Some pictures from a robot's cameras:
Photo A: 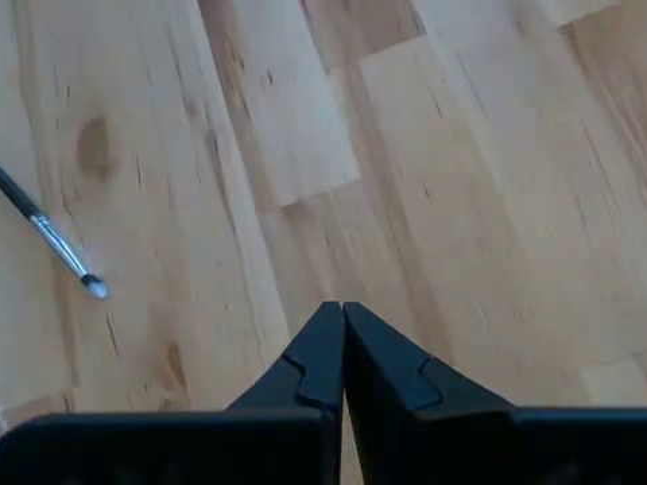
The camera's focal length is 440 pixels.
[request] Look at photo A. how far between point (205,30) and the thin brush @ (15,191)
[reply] about 11.5 cm
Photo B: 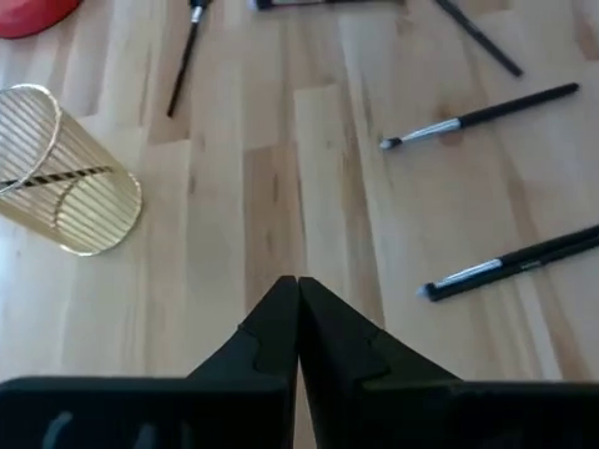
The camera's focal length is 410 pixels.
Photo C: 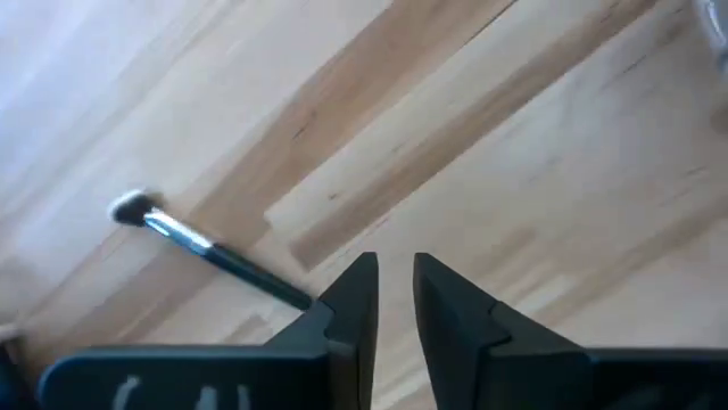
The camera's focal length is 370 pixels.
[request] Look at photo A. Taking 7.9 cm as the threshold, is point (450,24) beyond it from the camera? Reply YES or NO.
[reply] YES
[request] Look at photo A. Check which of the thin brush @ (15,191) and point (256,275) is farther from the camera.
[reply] the thin brush @ (15,191)
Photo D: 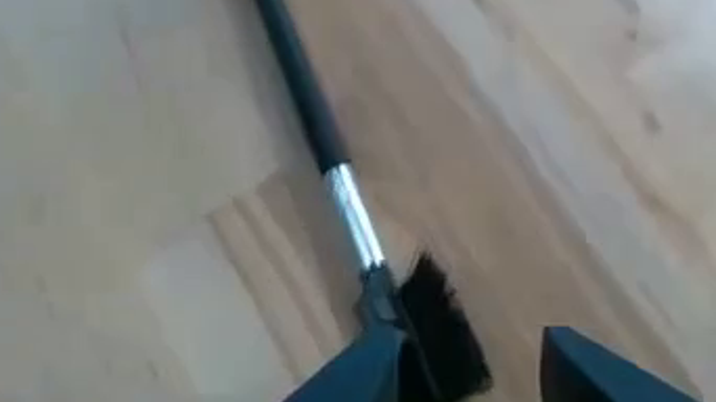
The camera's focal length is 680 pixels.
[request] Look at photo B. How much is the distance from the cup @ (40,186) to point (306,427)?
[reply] about 20.6 cm
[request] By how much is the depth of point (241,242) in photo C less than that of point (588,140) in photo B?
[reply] 5.7 cm
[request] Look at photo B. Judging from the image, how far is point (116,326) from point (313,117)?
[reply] about 21.1 cm
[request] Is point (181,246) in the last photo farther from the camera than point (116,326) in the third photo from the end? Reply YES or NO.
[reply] NO
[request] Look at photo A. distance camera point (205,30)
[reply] about 19.8 cm
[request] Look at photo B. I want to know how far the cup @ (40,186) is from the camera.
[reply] about 21.8 cm
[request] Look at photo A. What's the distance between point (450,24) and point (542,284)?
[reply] about 10.8 cm
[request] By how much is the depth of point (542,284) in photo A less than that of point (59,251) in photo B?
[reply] 15.2 cm
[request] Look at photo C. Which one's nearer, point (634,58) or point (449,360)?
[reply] point (449,360)
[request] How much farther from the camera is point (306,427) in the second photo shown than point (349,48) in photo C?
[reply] 3.2 cm
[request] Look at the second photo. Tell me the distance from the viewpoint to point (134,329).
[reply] about 26.9 cm
